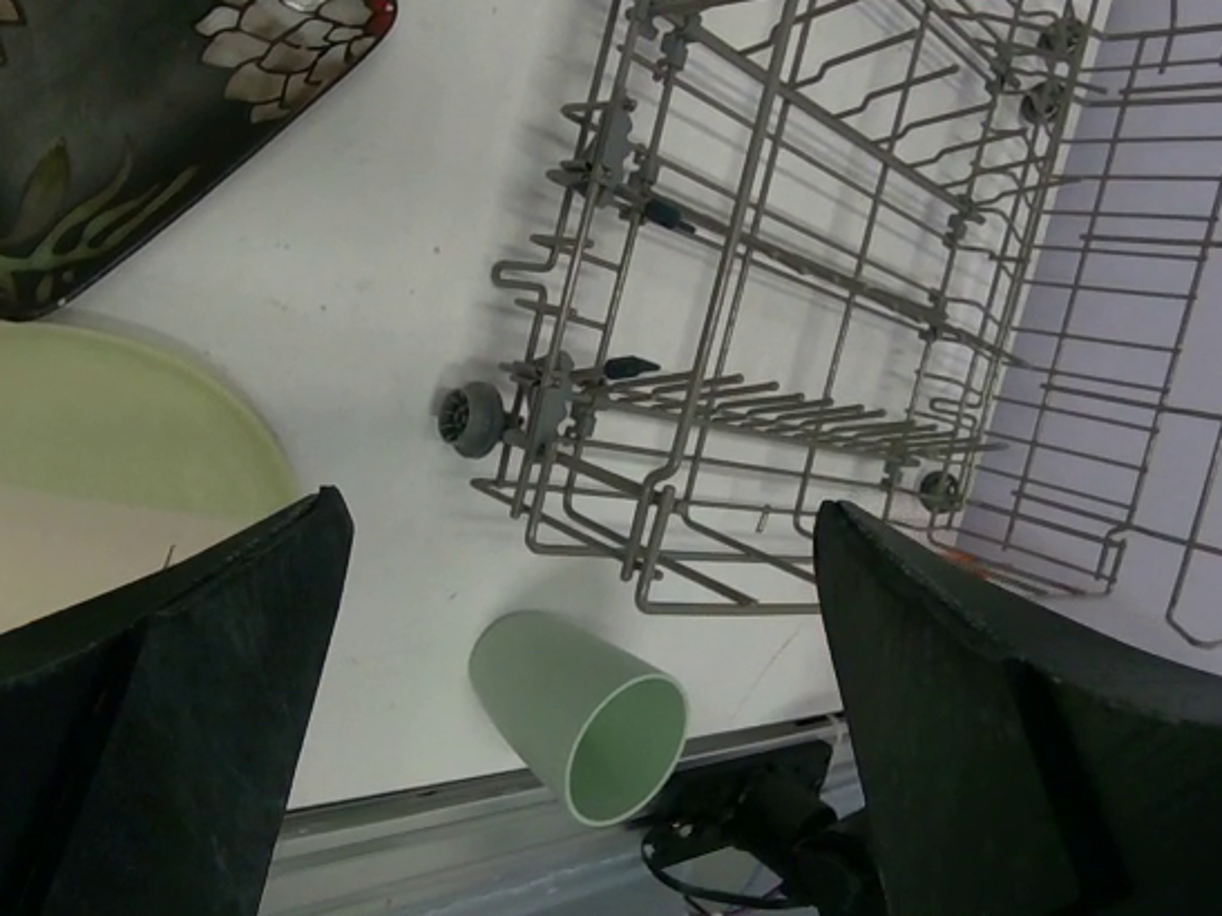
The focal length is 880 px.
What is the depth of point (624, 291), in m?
0.478
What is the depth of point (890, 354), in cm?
65.4
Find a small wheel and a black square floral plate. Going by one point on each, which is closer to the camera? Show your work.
Small wheel: at (470, 414), depth ≈ 39.7 cm
Black square floral plate: at (117, 30), depth ≈ 29.9 cm
Comparison: 29.9 < 39.7
Closer: black square floral plate
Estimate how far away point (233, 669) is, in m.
0.106
